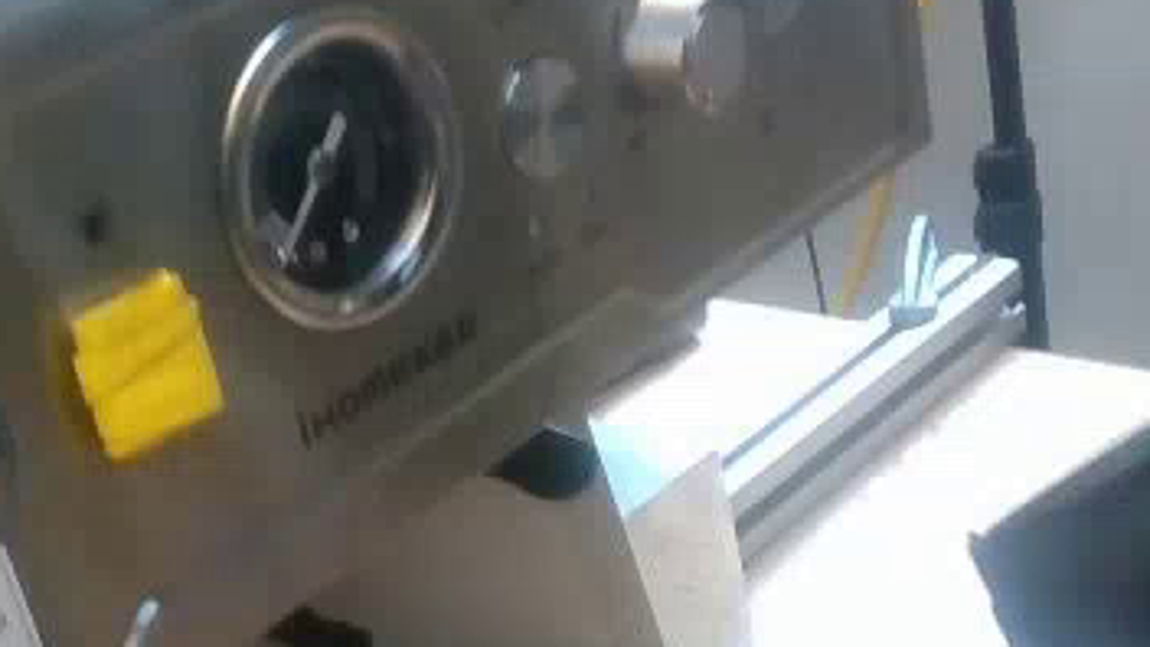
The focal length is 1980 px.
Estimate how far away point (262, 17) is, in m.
0.270
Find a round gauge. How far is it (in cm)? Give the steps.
Pixel: (344, 125)
Endpoints: (341, 11), (341, 325)
Span in the image = 325 − 11 = 314 px
True span ≈ 4.4 cm
Depth = focal length × true span / span in the image = 1980 × 4.4 / 314 = 27.7 cm
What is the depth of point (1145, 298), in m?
1.662
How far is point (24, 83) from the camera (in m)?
0.242
